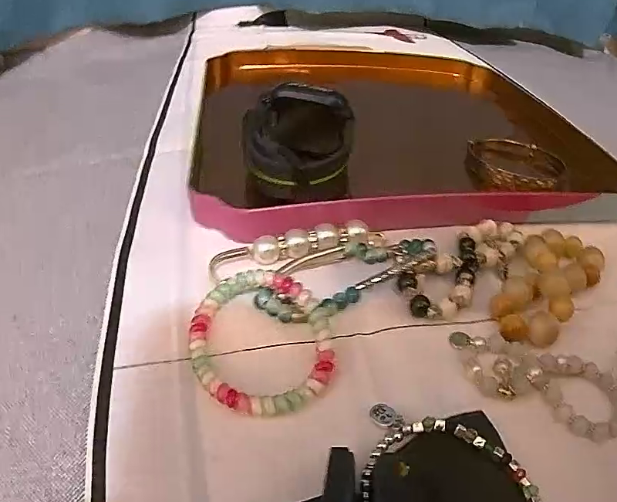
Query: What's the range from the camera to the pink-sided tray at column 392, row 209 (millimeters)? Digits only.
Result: 205
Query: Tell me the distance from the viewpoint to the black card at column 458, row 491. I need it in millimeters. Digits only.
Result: 115
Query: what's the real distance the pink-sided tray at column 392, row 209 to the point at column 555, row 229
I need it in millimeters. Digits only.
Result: 90
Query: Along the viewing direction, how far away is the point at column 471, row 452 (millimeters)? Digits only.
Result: 124
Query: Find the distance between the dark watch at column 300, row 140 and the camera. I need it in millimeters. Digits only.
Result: 238
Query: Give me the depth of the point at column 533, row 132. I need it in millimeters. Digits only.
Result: 326
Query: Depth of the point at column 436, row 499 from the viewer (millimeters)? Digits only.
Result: 114
